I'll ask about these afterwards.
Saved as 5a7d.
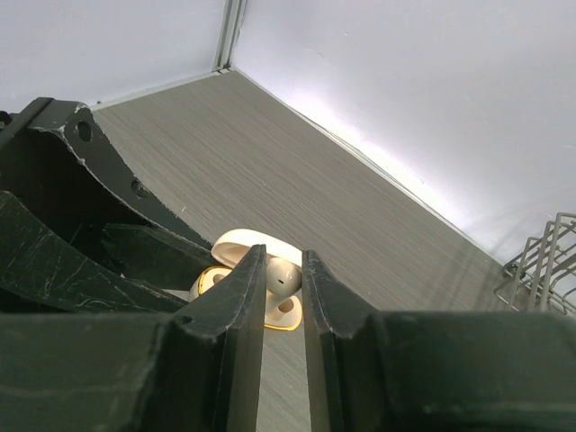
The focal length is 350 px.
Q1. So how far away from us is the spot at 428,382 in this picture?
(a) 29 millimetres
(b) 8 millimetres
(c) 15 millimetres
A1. (a)

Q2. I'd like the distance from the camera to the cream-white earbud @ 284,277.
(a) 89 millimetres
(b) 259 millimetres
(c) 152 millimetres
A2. (c)

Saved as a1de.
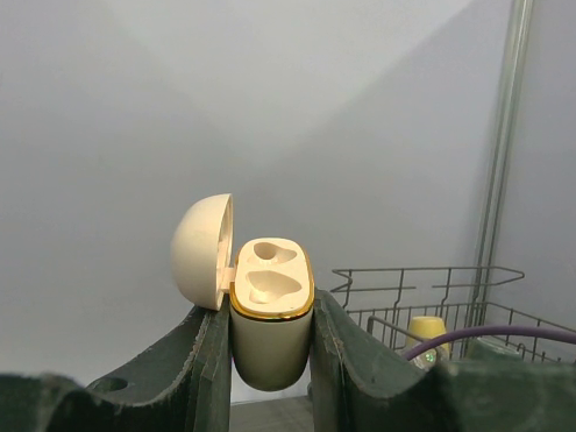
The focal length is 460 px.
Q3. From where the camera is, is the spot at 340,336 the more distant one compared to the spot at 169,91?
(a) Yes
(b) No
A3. (b)

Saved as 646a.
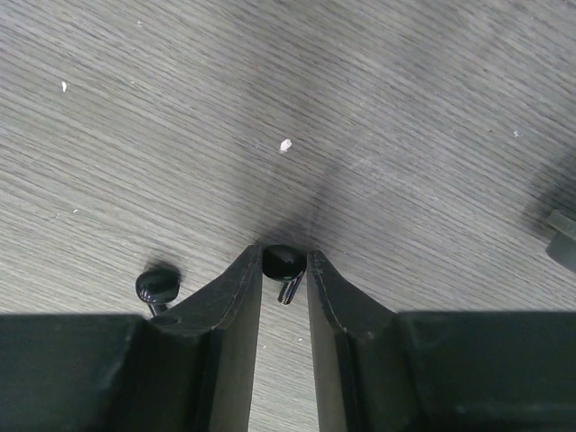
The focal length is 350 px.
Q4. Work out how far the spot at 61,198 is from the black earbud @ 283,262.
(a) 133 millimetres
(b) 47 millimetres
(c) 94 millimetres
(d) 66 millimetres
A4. (c)

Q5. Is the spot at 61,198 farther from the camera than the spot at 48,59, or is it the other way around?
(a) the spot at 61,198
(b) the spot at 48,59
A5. (a)

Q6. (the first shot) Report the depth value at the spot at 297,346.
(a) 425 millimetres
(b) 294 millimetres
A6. (a)

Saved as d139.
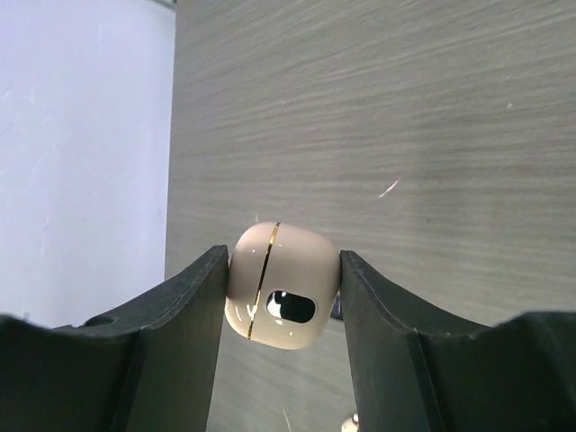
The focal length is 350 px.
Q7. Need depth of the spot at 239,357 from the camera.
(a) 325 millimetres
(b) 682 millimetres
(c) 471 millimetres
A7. (c)

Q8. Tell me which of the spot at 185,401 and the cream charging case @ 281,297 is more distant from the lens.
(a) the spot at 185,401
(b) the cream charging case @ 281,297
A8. (b)

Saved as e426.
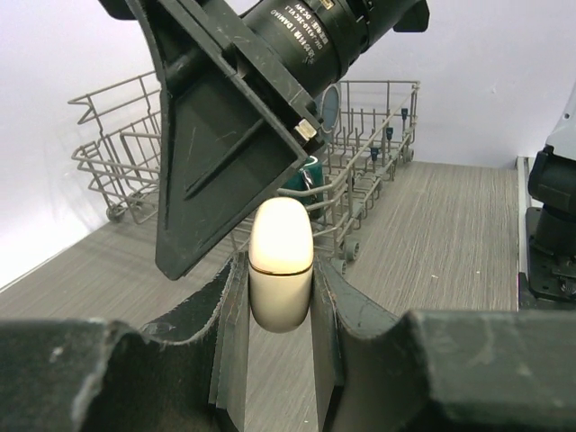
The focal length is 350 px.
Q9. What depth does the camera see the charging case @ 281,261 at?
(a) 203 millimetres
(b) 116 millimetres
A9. (b)

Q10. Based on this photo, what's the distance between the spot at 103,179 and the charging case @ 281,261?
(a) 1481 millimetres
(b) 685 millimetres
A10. (b)

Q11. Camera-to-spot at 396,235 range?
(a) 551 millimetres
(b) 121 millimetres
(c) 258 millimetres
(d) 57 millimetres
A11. (a)

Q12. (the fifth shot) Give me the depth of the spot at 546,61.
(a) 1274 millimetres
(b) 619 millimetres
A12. (b)

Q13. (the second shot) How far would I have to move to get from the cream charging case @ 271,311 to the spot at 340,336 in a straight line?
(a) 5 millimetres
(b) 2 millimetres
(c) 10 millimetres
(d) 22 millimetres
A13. (d)

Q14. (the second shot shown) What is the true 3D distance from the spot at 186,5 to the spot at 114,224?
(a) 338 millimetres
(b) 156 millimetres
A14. (a)

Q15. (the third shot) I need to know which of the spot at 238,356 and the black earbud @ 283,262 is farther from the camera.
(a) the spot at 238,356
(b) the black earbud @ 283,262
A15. (b)

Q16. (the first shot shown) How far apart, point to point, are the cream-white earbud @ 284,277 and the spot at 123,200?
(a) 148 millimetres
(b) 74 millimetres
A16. (b)

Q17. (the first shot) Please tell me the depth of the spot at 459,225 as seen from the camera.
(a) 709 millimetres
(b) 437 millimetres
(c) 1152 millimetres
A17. (a)

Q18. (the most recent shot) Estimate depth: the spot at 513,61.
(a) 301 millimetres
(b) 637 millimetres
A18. (b)

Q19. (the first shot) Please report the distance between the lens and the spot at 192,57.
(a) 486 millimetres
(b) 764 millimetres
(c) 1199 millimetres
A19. (b)

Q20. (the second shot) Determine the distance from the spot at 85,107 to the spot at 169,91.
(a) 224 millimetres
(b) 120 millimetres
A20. (b)

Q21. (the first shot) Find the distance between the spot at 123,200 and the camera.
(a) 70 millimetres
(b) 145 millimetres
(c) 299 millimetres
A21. (b)

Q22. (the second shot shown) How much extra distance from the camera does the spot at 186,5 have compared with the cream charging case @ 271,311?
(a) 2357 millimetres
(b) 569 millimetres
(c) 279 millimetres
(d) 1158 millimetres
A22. (b)

